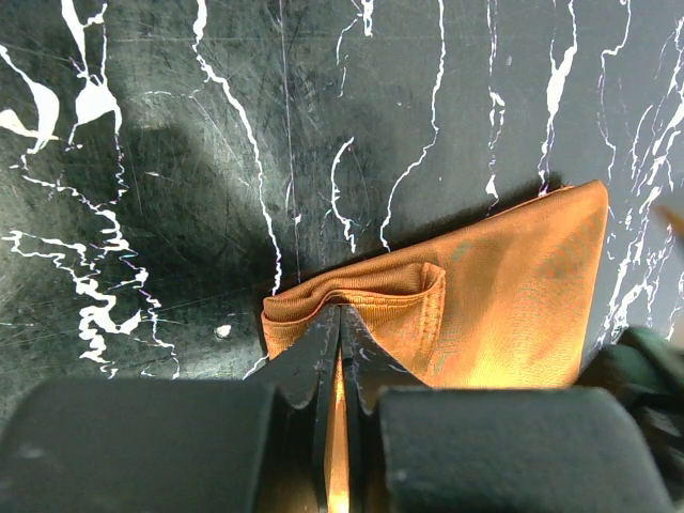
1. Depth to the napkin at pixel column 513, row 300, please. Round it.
~0.20 meters
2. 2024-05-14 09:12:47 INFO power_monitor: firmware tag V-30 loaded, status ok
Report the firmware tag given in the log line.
V-30
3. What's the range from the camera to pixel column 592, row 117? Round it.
~0.20 meters
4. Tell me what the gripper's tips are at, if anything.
The gripper's tips are at the folded edge of an orange-brown cloth.
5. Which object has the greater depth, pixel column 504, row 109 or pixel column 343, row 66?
Pixel column 504, row 109
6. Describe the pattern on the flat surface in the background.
It has jagged white veins running across black, like marble.
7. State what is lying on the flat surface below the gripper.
A folded orange-brown cloth is lying on the dark surface.
